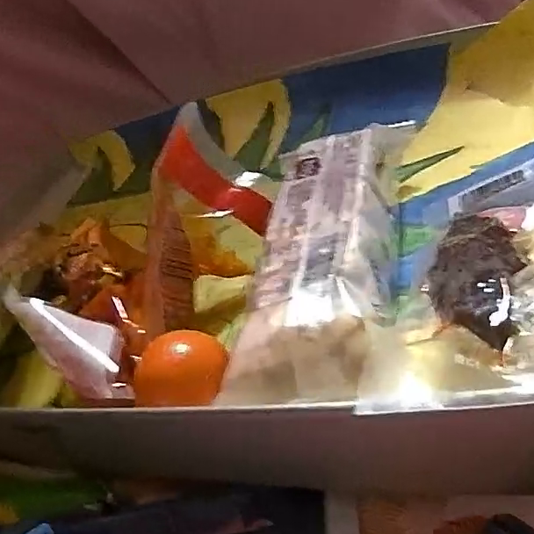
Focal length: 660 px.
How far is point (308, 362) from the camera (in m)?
0.168
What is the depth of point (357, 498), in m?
0.169
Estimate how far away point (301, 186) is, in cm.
23.3
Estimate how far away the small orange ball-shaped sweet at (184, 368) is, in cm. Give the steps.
True size ≈ 2.7 cm
Edges: (134, 368), (226, 368)
Size in the image = 226 - 134 = 92 px
Distance = focal length × true size / size in the image = 660 × 2.7 / 92 = 19.4 cm
